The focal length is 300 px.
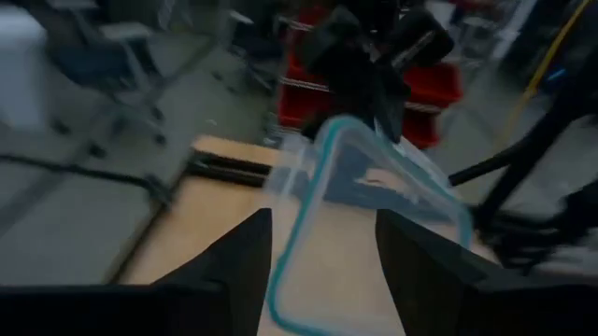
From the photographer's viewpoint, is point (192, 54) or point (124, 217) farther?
point (192, 54)

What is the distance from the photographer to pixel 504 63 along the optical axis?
4.67 metres

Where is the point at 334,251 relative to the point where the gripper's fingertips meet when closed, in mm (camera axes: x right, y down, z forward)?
(58, 143, 498)

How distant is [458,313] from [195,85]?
3210 millimetres

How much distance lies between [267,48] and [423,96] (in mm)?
1666

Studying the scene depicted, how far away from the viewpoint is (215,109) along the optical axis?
2649 millimetres

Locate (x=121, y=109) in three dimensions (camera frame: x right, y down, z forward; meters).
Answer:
(-1.260, -0.428, 2.100)

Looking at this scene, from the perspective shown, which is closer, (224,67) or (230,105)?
(230,105)

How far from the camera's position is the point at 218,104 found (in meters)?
2.75

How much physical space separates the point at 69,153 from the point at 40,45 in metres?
0.65

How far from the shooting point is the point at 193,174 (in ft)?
2.34

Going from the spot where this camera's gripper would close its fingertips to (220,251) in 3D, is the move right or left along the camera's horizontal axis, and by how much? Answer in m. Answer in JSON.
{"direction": "left", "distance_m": 0.029}

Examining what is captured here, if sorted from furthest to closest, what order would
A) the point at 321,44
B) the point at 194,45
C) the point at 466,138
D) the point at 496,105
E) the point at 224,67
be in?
the point at 496,105, the point at 194,45, the point at 224,67, the point at 466,138, the point at 321,44

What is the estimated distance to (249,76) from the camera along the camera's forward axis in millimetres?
3221

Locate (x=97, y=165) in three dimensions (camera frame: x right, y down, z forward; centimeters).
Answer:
(-121.5, -3.0, 179.1)

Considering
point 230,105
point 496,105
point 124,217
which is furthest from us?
point 496,105

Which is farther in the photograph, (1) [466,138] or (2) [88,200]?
(1) [466,138]

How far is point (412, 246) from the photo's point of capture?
0.08m

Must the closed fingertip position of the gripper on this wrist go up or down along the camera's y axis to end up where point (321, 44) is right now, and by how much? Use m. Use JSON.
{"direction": "up", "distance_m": 0.145}

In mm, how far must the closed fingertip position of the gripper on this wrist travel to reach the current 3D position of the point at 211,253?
49

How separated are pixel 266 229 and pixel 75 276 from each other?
155.0 centimetres

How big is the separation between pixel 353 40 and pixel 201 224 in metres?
0.45

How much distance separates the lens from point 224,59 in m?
3.76

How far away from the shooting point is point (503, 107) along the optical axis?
436.7cm

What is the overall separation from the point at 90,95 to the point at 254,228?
115.42 inches

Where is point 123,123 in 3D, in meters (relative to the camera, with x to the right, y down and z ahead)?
(-1.288, -0.343, 2.183)

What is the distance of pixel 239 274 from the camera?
0.213 feet
